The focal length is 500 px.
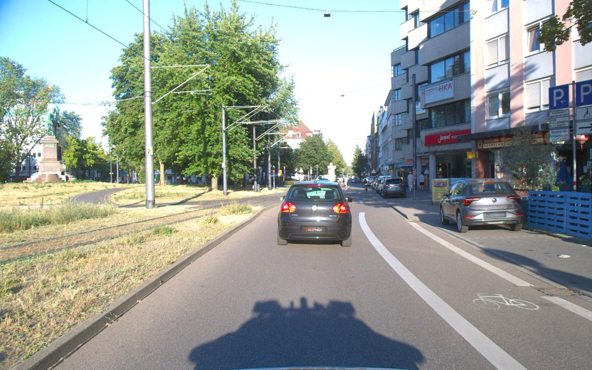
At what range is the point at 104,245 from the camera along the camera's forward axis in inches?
416

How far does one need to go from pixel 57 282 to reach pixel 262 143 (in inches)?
1957

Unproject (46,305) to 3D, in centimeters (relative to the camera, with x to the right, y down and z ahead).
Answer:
(-291, 135, 571)

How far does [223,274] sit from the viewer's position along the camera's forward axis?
799 cm

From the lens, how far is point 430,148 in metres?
45.8

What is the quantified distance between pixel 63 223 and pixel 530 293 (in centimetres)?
1492

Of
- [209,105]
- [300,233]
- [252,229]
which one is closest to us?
[300,233]

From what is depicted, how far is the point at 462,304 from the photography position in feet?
20.7

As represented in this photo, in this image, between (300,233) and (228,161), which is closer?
(300,233)

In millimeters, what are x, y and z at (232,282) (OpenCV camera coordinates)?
(-1004, 1415, 7356)

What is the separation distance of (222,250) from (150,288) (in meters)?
3.74

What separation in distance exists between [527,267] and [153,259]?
6.73 m

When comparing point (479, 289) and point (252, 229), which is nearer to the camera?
point (479, 289)

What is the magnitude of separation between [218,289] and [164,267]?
4.44 ft

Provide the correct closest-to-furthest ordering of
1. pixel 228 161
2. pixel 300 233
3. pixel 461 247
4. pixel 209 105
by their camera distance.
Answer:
pixel 300 233 → pixel 461 247 → pixel 209 105 → pixel 228 161

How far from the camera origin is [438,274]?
817 cm

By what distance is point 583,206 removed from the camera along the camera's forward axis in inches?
467

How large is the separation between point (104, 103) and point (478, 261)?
968 inches

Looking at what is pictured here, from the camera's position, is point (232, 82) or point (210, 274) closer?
point (210, 274)

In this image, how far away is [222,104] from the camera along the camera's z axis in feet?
138

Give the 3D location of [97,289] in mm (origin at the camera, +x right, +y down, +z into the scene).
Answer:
(-2687, 1349, 6568)

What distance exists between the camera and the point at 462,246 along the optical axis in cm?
1154

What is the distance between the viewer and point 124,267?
26.2ft
